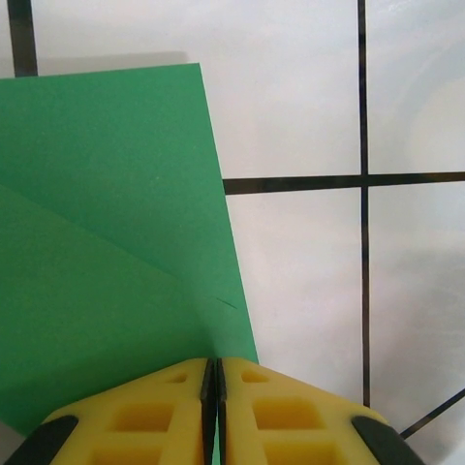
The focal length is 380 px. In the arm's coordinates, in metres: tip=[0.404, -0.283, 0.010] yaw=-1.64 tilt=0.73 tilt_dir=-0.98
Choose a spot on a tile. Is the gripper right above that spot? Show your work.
Tile: at (280, 62)
Going straight down, the gripper lands at: (210, 371)
Offset right in the image ≈ 0.021 m
Offset up in the image ≈ 0.081 m
Image right, in the arm's axes = (cos(yaw), sin(yaw)) = (cos(-1.64), sin(-1.64)) = (-0.069, -0.998)
Image up, in the arm's axes = (-sin(yaw), cos(yaw)) = (0.998, -0.069)
Move = offset right × image right + offset up × image up = 0.021 × (-0.069, -0.998) + 0.081 × (0.998, -0.069) = (0.079, -0.027) m
Target = tip + move = (0.404, -0.283) + (0.079, -0.027) = (0.483, -0.310) m
Distance to move = √(0.079² + (-0.027)²) = 0.083 m
Lined up (within 0.02 m)? 0.083 ≥ 0.02, so no
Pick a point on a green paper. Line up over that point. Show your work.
Green paper: at (69, 266)
Going straight down, the gripper lands at: (210, 371)
Offset right in the image ≈ -0.034 m
Offset up in the image ≈ 0.030 m
Image right, in the arm's axes = (cos(yaw), sin(yaw)) = (cos(-1.64), sin(-1.64)) = (-0.069, -0.998)
Image up, in the arm's axes = (-sin(yaw), cos(yaw)) = (0.998, -0.069)
Move = offset right × image right + offset up × image up = -0.034 × (-0.069, -0.998) + 0.030 × (0.998, -0.069) = (0.032, 0.032) m
Target = tip + move = (0.404, -0.283) + (0.032, 0.032) = (0.436, -0.251) m
Distance to move = √(0.032² + 0.032²) = 0.045 m
Lined up before the move (within 0.02 m)? 0.045 ≥ 0.02, so no
